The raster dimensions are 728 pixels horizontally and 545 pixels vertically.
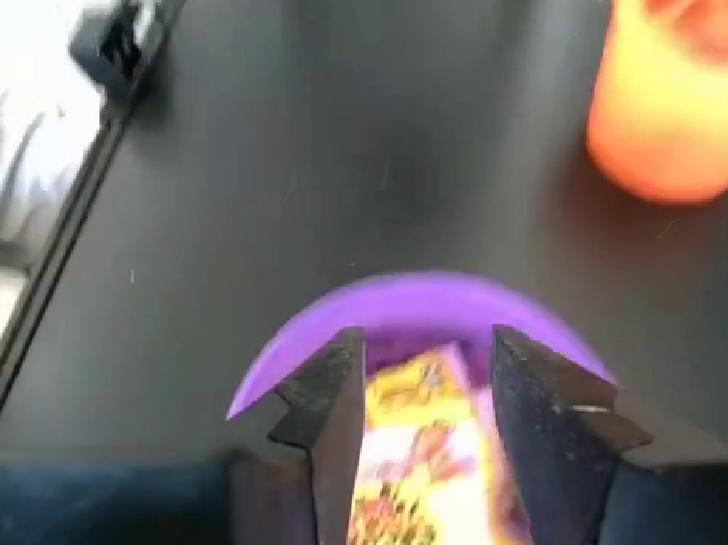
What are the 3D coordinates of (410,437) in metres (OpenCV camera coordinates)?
(0.019, 0.066, 0.200)

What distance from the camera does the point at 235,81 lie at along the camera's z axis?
0.41 m

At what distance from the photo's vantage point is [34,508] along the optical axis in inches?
1.41

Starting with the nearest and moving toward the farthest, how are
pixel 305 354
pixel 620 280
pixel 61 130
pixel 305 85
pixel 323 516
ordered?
pixel 323 516 < pixel 305 354 < pixel 620 280 < pixel 305 85 < pixel 61 130

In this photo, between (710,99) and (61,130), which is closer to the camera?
(710,99)

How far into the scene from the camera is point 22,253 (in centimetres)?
62.5

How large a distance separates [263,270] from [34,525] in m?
0.30

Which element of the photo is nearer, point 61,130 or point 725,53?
point 725,53

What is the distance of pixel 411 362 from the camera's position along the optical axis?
0.709 feet

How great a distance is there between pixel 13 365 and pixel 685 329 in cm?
42.1

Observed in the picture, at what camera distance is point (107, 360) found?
1.062 feet

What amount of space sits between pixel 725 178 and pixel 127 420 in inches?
15.42

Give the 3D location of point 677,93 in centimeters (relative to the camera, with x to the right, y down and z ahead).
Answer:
(15.9, -9.1, 24.7)

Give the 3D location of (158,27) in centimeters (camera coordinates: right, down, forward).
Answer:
(-17.9, -21.4, 43.8)

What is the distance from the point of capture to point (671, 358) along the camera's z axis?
0.28 meters

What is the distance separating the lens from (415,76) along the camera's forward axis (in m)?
0.39

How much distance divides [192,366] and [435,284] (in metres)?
0.19

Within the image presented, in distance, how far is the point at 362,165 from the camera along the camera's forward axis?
36.0cm

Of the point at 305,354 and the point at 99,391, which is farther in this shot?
the point at 99,391

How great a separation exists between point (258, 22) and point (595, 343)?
369 mm

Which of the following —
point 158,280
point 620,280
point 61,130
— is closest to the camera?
point 620,280

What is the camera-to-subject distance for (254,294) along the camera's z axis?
0.33 metres

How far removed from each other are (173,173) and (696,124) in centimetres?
33.8
